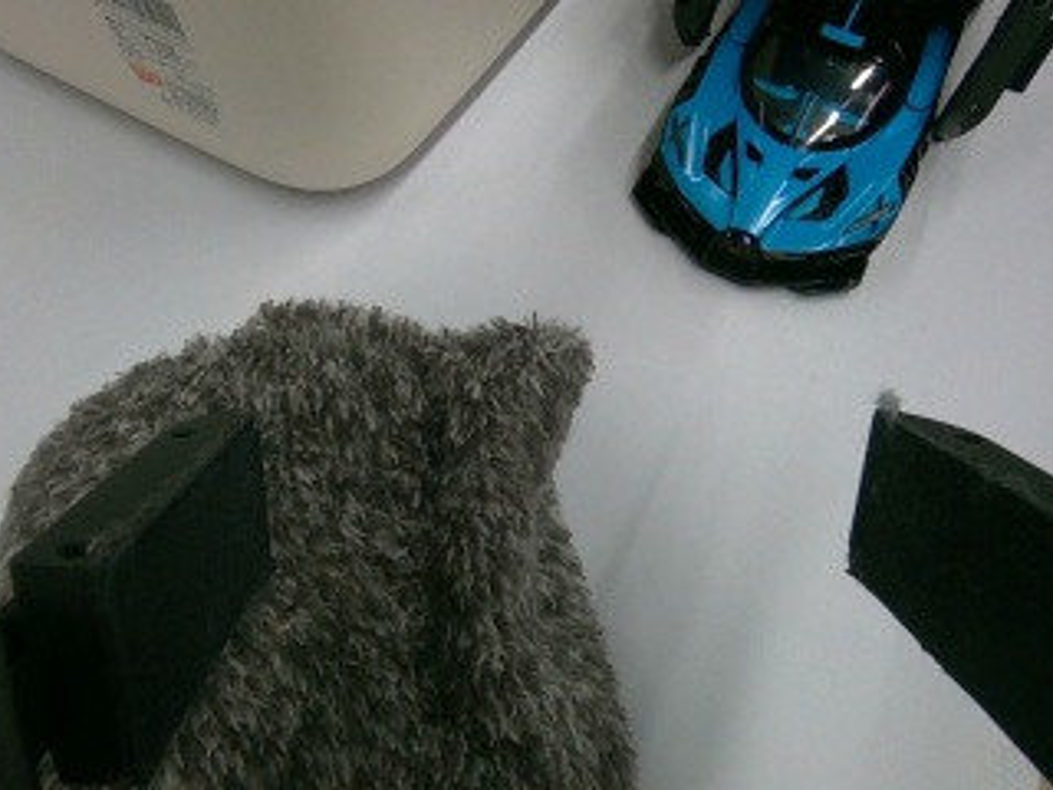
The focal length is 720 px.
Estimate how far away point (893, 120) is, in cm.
19.4
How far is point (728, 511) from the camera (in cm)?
17.2
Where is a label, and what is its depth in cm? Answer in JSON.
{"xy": [159, 44], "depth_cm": 16.6}
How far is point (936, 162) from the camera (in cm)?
22.0
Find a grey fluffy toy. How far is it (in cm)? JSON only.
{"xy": [412, 673], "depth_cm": 13.1}
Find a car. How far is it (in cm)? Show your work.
Pixel: (791, 146)
Edges: (692, 70), (915, 167)
Span in the image = sqrt((915 - 692)^2 + (167 - 70)^2) = 243 px
Actual span: about 6.6 cm
Distance = focal length * actual span / span in the image = 720 * 6.6 / 243 = 19.6 cm
